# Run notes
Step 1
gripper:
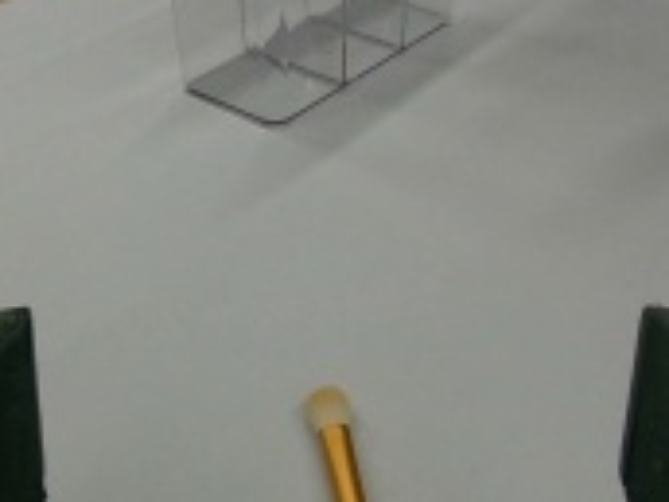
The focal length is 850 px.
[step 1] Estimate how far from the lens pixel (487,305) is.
26.8 centimetres
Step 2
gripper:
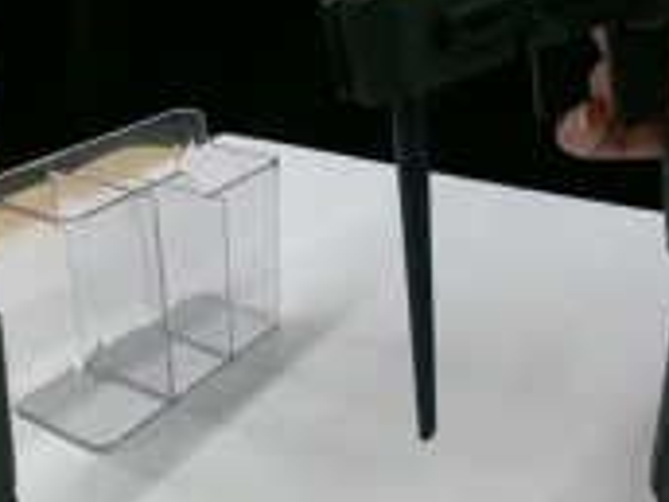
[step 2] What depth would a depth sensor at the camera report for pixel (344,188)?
60.3 centimetres
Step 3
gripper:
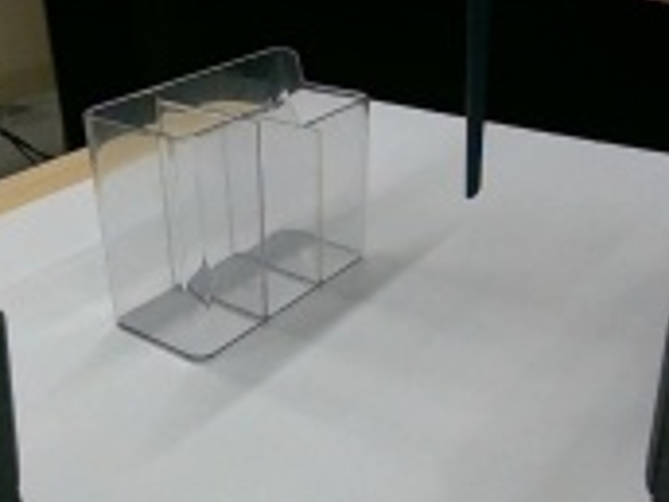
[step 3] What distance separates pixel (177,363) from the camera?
36.3 centimetres
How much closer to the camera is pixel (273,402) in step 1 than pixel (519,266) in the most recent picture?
21.2 centimetres
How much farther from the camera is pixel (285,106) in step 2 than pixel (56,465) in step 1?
101.1 centimetres
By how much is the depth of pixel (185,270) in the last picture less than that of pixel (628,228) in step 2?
19.8 centimetres
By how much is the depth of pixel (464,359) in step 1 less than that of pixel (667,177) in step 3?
31.2 centimetres
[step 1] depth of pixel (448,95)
37.1 centimetres
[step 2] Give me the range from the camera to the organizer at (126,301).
32.0 centimetres
